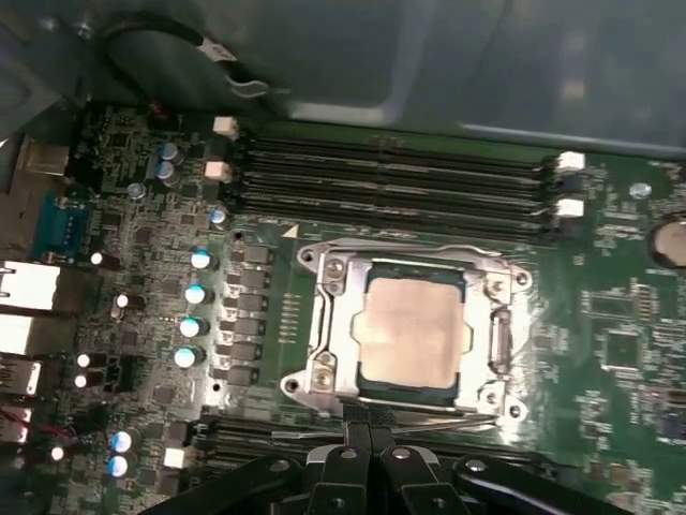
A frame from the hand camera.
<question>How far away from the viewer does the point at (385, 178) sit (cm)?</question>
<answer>Approx. 19 centimeters</answer>
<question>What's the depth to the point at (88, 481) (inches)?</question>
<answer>Approx. 7 inches</answer>
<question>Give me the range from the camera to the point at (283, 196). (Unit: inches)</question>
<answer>Approx. 8 inches</answer>
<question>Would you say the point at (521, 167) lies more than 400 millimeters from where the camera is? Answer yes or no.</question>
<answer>No</answer>
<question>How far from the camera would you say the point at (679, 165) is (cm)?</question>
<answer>Approx. 20 centimeters</answer>
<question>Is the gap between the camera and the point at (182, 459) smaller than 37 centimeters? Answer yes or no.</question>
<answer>Yes</answer>
